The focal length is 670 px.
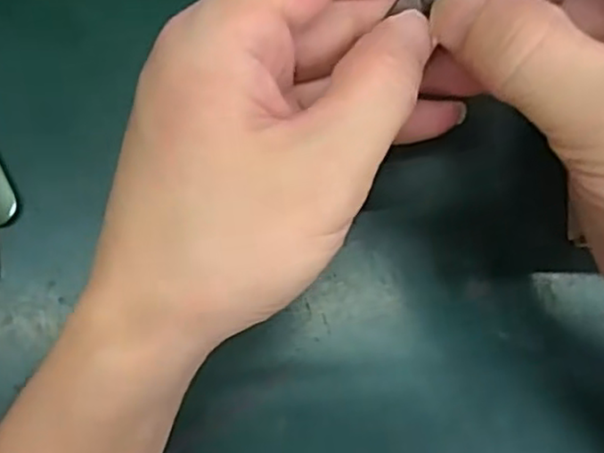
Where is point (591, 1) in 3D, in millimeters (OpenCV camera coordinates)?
(87, -66, 228)

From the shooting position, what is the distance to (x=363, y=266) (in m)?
0.282

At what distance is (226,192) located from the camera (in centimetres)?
16.0

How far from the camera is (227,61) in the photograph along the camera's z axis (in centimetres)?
16.9

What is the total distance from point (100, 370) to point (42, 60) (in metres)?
0.176

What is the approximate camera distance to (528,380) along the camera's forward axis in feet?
0.922

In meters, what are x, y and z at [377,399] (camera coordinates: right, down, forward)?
(0.031, 0.072, 0.272)

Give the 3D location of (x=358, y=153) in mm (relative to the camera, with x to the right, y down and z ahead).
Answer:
(13, -17, 173)

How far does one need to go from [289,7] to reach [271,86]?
19 millimetres

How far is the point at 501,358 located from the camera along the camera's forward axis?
281 millimetres

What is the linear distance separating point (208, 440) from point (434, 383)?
0.097m

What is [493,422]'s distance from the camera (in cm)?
27.4

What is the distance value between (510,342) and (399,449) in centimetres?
6.5

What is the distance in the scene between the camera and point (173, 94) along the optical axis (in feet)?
0.548

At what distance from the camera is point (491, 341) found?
0.923 ft

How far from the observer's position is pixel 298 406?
27.0cm
